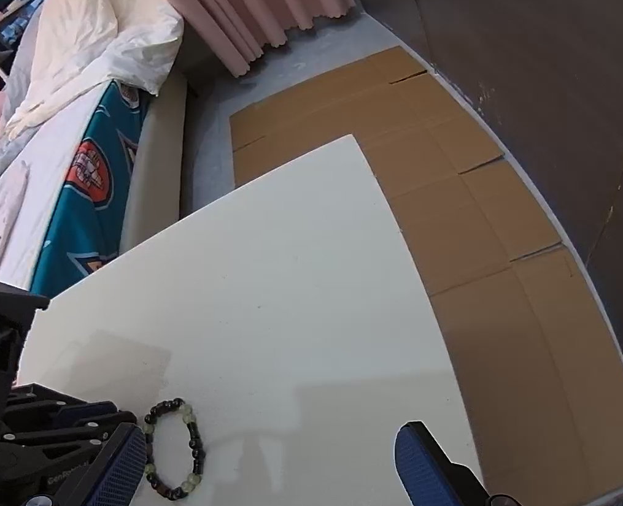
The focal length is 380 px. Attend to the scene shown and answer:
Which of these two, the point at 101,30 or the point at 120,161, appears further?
the point at 101,30

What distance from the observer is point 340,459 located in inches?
6.91

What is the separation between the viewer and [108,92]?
841 mm

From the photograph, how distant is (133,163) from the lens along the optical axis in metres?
0.847

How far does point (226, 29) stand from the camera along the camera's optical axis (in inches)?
49.05

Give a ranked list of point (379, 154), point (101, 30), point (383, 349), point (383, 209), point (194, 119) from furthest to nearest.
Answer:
point (194, 119)
point (101, 30)
point (379, 154)
point (383, 209)
point (383, 349)

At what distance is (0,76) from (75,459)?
6.858ft

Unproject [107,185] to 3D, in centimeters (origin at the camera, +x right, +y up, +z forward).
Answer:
(-41.7, 15.9, 70.6)

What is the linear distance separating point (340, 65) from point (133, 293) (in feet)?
3.970

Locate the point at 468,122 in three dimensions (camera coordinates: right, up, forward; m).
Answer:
(0.405, 0.351, 0.884)

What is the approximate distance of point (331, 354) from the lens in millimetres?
211

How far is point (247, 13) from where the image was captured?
4.224ft

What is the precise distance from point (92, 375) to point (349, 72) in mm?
1226

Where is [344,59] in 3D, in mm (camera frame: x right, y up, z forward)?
(137, 720, 1269)

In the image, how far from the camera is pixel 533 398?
509 mm

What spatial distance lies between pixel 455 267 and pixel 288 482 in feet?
1.957

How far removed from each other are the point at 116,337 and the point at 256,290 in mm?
145

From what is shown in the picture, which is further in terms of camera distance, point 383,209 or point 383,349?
point 383,209

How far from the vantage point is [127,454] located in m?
0.085

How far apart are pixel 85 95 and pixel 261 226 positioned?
97.3cm

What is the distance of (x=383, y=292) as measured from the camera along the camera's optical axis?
21.9 centimetres

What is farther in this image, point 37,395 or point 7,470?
point 37,395

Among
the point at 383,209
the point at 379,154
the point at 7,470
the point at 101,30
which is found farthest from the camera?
the point at 101,30
